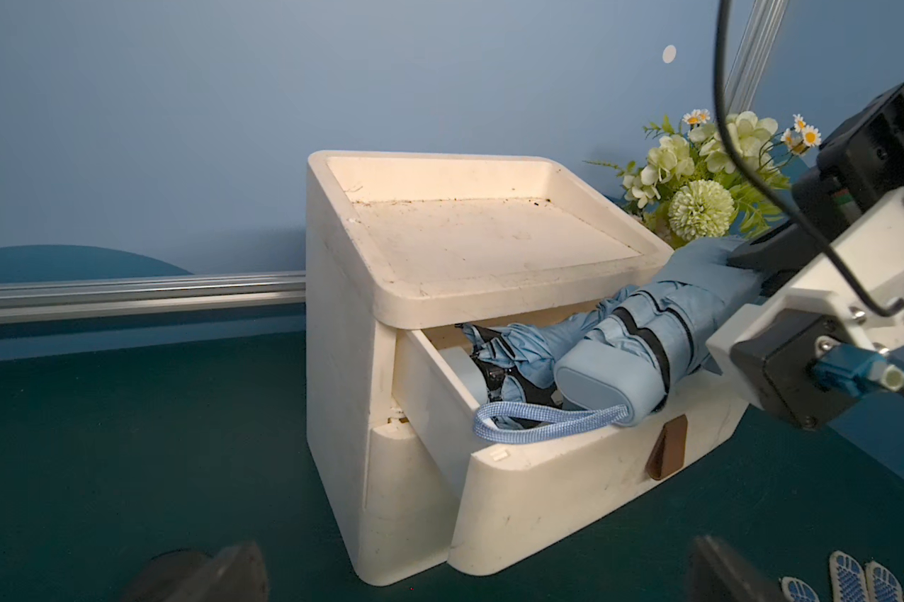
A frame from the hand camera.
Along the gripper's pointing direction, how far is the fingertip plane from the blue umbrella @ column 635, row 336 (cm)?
13.7 cm
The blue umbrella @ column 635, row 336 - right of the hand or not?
Yes
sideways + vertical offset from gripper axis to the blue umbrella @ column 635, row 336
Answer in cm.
Right 8.0 cm, then down 4.6 cm
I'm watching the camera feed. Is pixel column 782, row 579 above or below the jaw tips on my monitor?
Below
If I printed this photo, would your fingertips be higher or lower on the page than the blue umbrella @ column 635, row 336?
Lower
